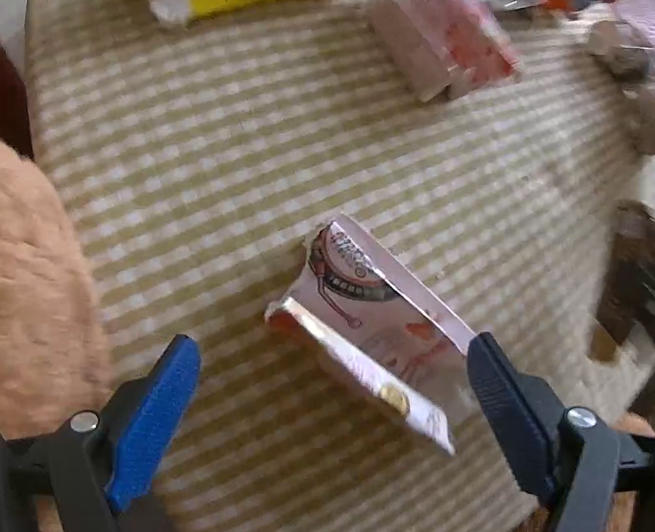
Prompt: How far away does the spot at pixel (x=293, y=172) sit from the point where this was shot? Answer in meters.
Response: Roughly 0.165 meters.

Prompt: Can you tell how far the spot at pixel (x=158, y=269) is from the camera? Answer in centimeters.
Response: I'd estimate 14.4 centimeters.

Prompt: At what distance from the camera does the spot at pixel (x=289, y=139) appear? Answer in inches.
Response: Around 6.6 inches.

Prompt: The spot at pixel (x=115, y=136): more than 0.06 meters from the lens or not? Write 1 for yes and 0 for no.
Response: 1

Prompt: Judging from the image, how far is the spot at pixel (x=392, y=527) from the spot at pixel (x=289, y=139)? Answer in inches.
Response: 7.3 inches

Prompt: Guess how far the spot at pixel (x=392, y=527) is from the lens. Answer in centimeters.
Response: 15.6 centimeters, roughly.

